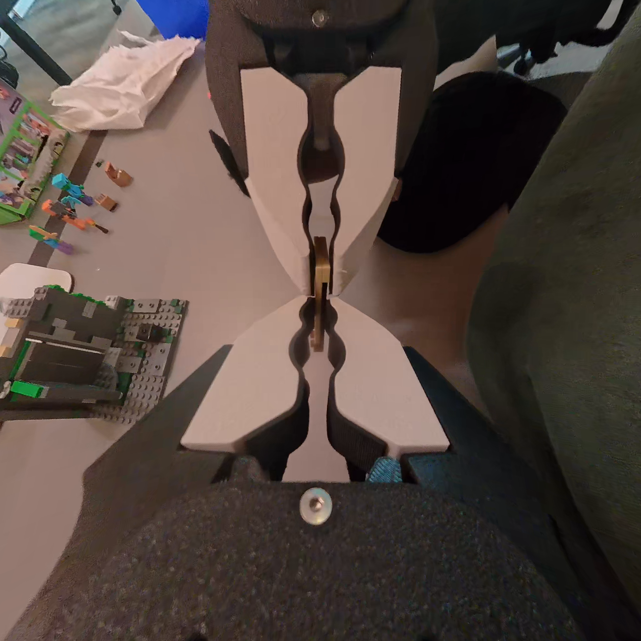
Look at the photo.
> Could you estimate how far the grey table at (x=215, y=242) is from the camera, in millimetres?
The depth is 303 mm.
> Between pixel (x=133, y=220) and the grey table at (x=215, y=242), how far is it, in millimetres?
Looks like 147 mm.
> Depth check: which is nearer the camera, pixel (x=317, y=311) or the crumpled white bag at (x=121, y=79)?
That would be pixel (x=317, y=311).
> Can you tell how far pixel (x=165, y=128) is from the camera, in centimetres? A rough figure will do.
It's 40 cm away.
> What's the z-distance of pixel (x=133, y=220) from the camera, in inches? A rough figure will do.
14 in, roughly.
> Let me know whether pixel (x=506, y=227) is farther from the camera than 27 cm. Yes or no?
no
